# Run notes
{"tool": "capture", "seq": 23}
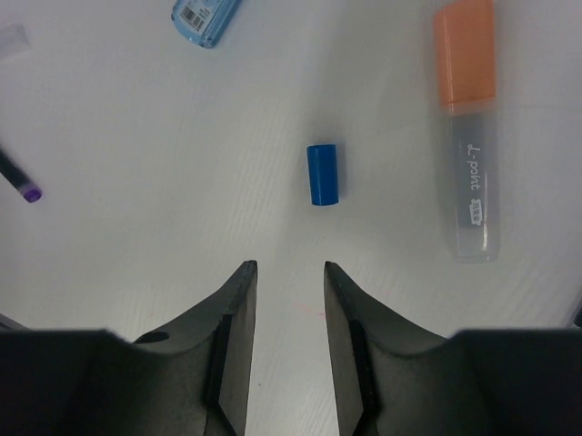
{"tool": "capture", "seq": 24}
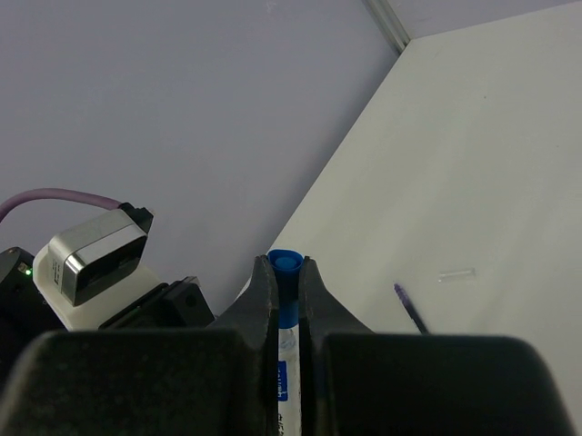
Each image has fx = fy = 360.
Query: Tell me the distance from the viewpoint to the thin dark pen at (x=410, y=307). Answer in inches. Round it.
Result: 17 inches
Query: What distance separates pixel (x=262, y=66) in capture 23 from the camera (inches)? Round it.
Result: 7 inches
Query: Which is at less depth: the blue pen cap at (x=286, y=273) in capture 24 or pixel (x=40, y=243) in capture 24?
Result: The blue pen cap at (x=286, y=273) in capture 24
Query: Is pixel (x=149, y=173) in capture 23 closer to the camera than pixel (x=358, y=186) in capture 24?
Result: Yes
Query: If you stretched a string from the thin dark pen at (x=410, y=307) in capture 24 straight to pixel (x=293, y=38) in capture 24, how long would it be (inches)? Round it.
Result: 21 inches
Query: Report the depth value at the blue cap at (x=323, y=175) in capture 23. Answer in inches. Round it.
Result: 7 inches
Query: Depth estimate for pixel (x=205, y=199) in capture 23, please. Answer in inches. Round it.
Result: 9 inches
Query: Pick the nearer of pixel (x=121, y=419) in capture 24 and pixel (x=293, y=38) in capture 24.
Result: Pixel (x=121, y=419) in capture 24
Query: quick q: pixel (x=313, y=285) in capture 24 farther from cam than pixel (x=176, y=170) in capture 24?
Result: No
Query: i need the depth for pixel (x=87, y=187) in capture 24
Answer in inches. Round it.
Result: 22 inches
